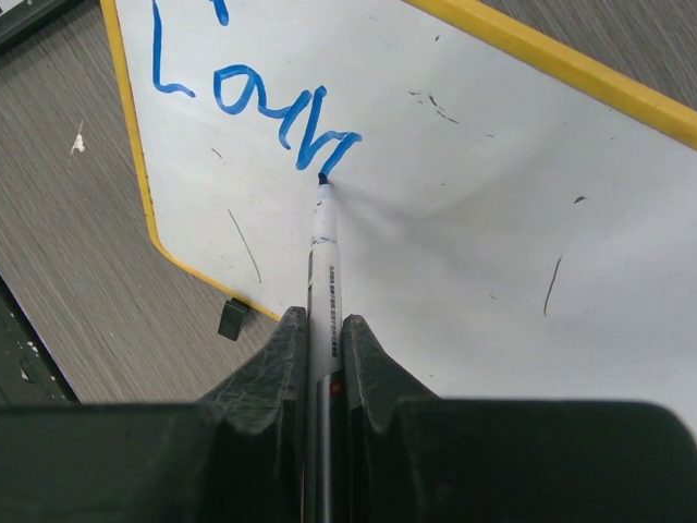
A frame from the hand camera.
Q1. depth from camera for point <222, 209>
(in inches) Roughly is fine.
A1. Close to 9 inches.

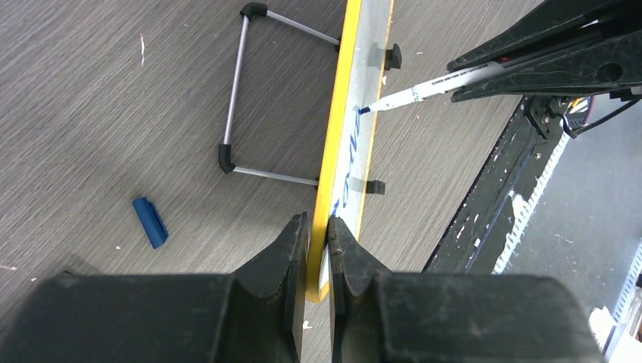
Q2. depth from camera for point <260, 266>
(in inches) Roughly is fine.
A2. Close to 3 inches.

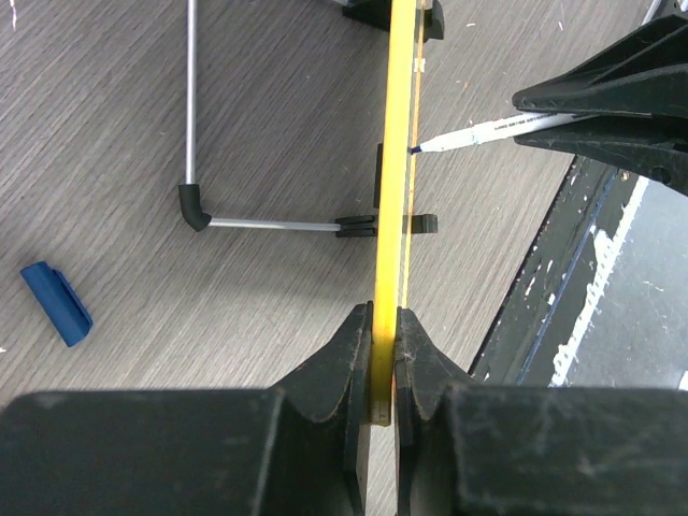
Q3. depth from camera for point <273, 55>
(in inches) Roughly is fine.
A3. Close to 11 inches.

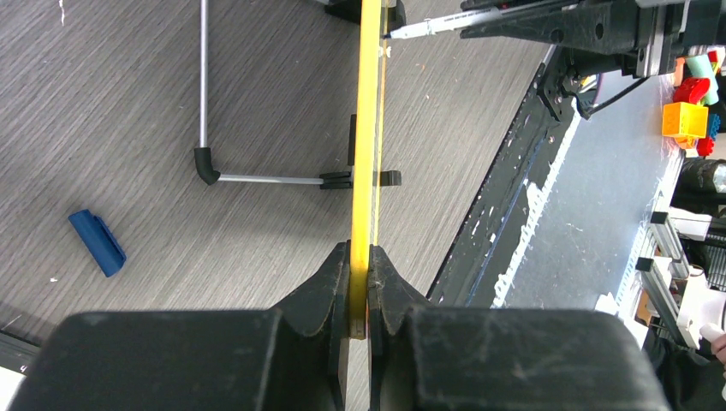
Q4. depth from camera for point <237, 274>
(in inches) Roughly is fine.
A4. Close to 11 inches.

